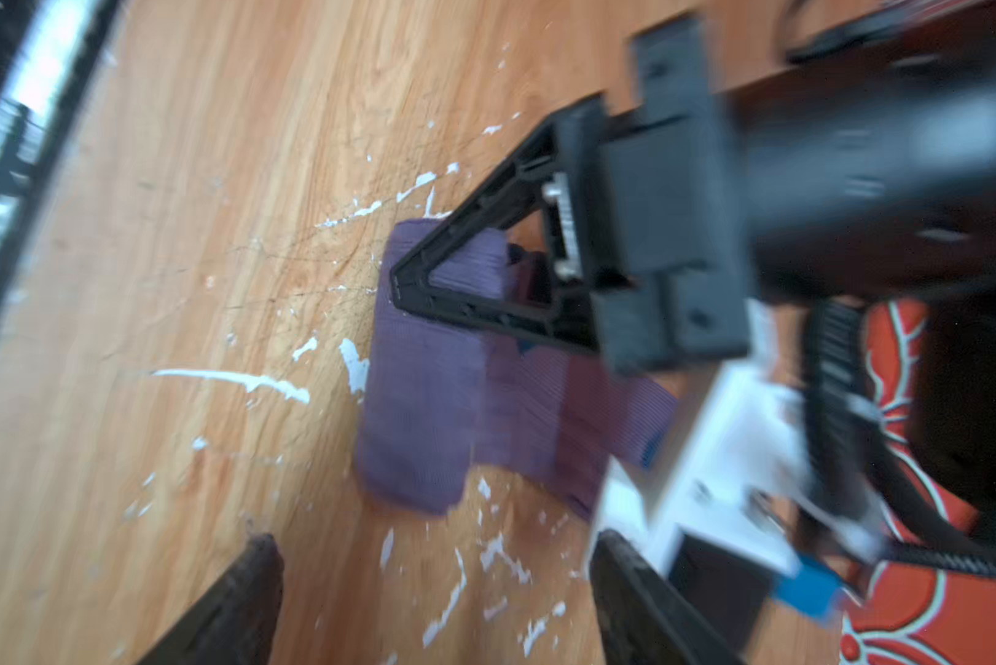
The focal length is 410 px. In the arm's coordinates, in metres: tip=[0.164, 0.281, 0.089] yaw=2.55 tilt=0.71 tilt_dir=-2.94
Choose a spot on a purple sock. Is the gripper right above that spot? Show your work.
Purple sock: pixel (423, 400)
Spot straight below the gripper: (330, 460)
Offset right in the image ≈ 0.023 m
Offset up in the image ≈ 0.024 m
Image right, in the arm's axes = (cos(yaw), sin(yaw)) = (cos(2.55), sin(2.55)) = (-0.830, 0.558)
Image up, in the arm's axes = (-sin(yaw), cos(yaw)) = (-0.558, -0.830)
Move = offset right × image right + offset up × image up = 0.023 × (-0.830, 0.558) + 0.024 × (-0.558, -0.830) = (-0.032, -0.007) m
Target = tip + move = (0.164, 0.281) + (-0.032, -0.007) = (0.132, 0.274) m
Distance to move = √((-0.032)² + (-0.007)²) = 0.033 m
Lined up (within 0.02 m)? 0.033 ≥ 0.02, so no
